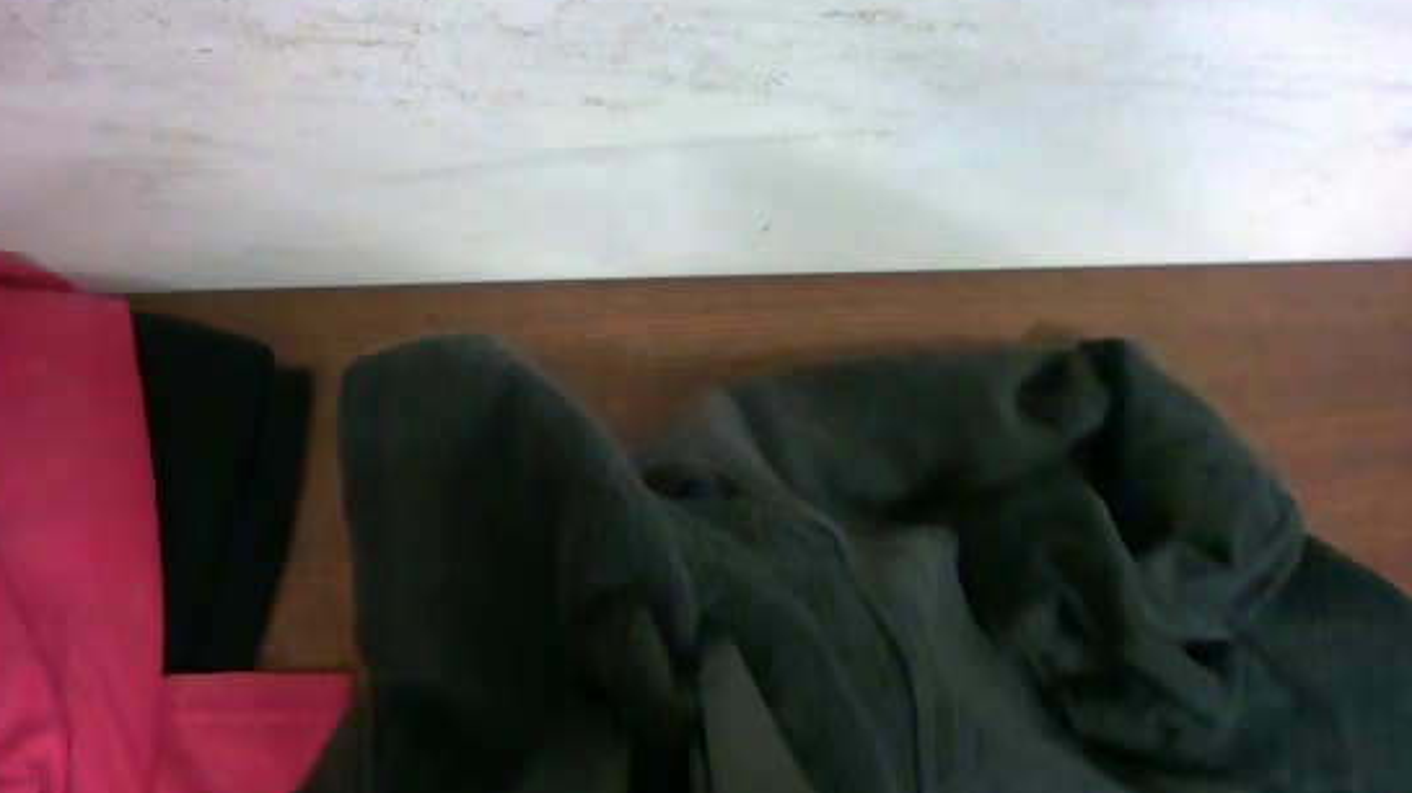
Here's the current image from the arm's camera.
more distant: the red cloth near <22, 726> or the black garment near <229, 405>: black garment
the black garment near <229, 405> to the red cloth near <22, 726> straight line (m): 0.115
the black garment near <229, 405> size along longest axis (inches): 4.8
